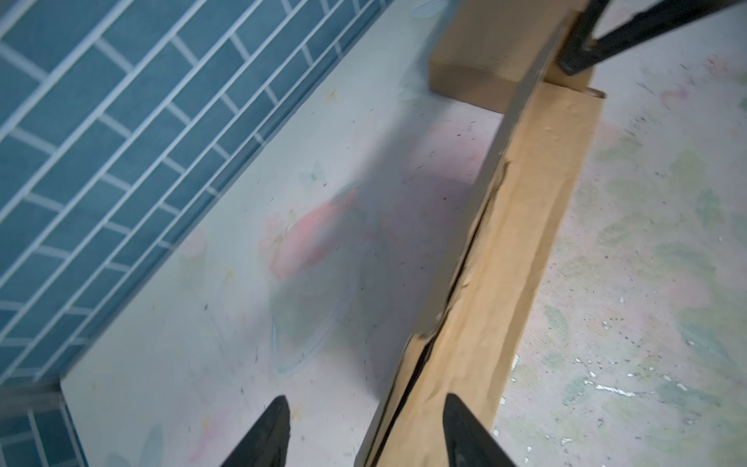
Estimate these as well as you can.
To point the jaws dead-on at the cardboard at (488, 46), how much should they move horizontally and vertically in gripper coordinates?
The alignment correction needed for the cardboard at (488, 46) in the end effector's frame is 17.0 cm to the right and 16.3 cm up.
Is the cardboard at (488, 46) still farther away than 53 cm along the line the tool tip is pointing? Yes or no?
No.
